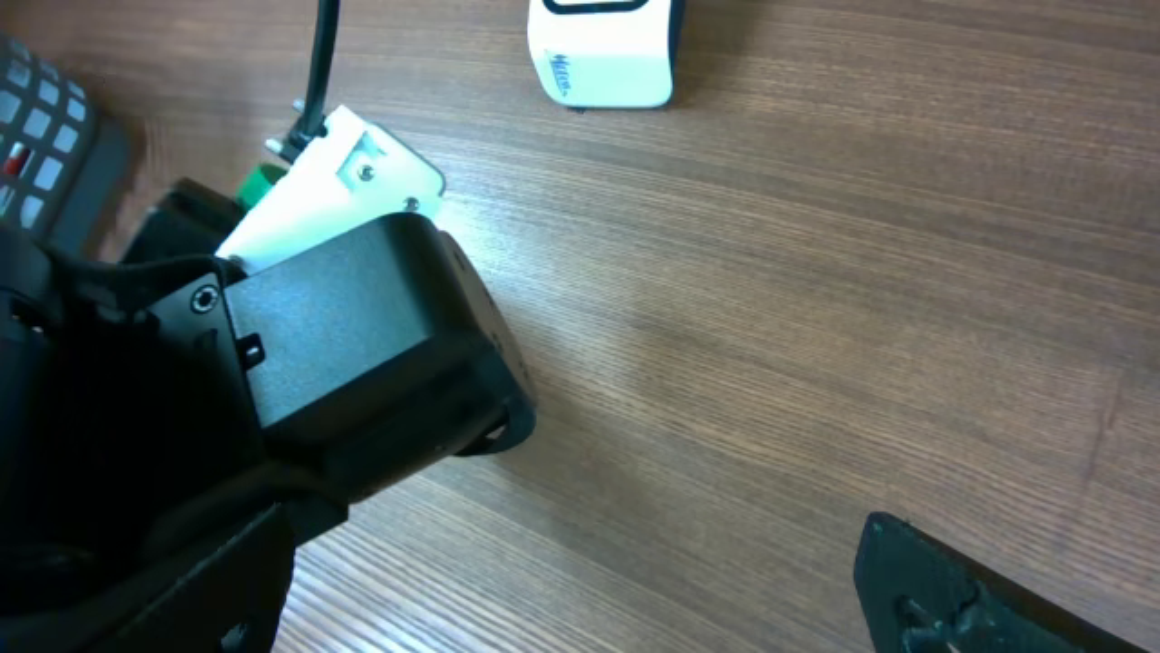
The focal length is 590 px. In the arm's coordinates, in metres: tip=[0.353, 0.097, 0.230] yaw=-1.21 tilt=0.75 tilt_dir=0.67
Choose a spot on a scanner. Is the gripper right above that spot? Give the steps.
Scanner: pixel (604, 51)
Spot straight below the gripper: (696, 506)
Error right in the picture ≈ -0.040 m
Error up in the picture ≈ 0.263 m
Picture right, in the arm's axes = (cos(yaw), sin(yaw)) = (cos(-1.21), sin(-1.21)) = (0.353, -0.936)
Picture up, in the arm's axes = (-sin(yaw), cos(yaw)) = (0.936, 0.353)
Move = error right · picture right + error up · picture up = -0.040 · (0.353, -0.936) + 0.263 · (0.936, 0.353) = (0.232, 0.130) m
New position = tip + move = (0.353, 0.097) + (0.232, 0.130) = (0.585, 0.227) m
Length of the move = √(0.232² + 0.130²) = 0.266 m
Lined up (within 0.02 m)? 0.266 ≥ 0.02, so no
